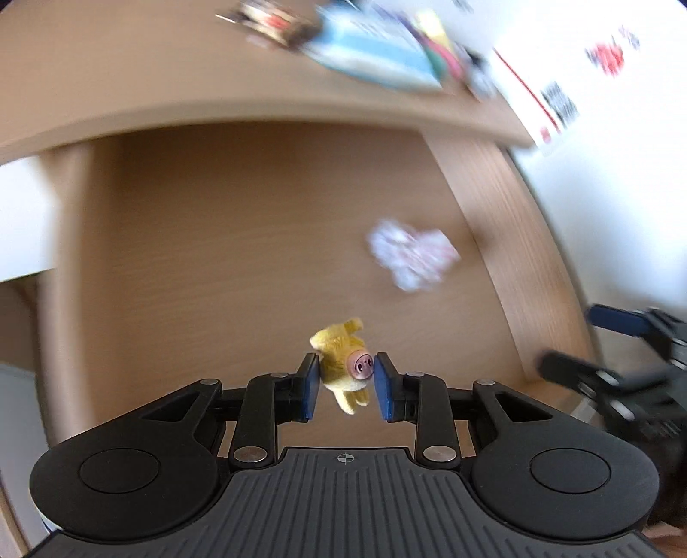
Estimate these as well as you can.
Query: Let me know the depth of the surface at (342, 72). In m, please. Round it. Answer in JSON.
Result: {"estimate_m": 0.20}
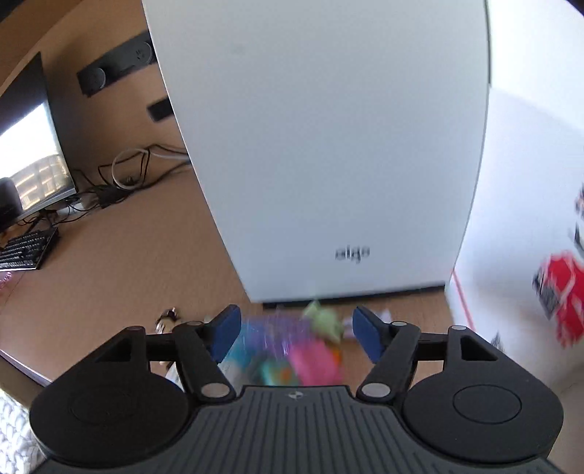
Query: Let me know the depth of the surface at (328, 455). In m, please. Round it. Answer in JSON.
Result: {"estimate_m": 0.04}
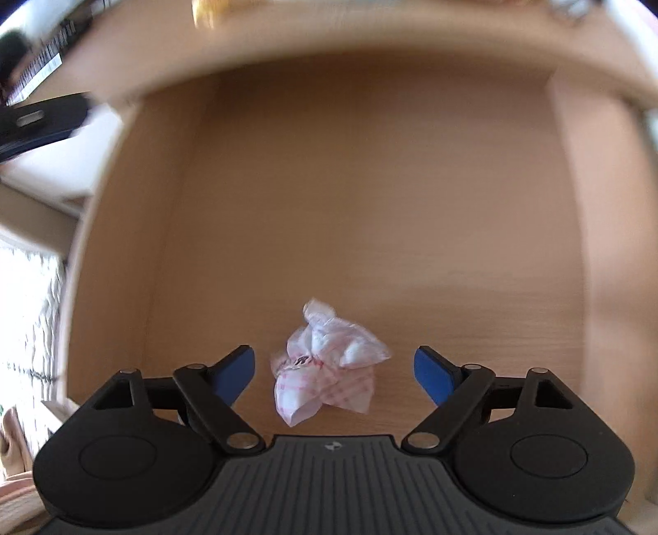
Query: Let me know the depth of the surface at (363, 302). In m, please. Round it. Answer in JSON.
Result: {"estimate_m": 0.22}
